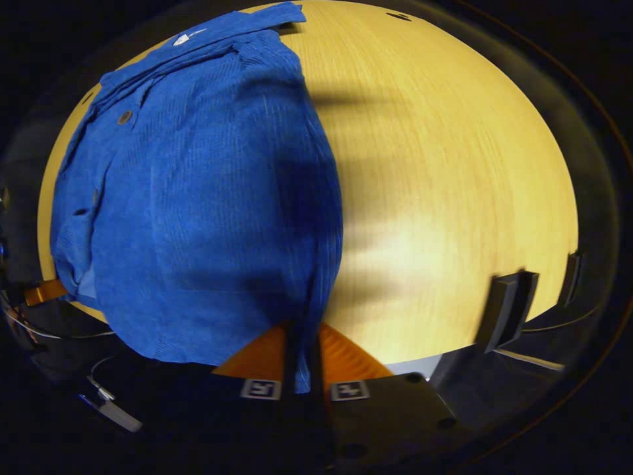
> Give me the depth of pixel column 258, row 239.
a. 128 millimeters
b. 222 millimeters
a
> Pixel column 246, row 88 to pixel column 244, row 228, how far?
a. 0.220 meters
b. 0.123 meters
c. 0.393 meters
b
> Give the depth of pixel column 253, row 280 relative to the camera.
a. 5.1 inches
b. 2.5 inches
a
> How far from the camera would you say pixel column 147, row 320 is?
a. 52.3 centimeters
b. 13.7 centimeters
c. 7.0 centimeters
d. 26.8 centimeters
b
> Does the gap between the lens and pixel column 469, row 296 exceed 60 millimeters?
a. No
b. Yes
b
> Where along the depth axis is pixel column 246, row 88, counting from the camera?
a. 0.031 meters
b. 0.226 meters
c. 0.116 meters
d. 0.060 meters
c
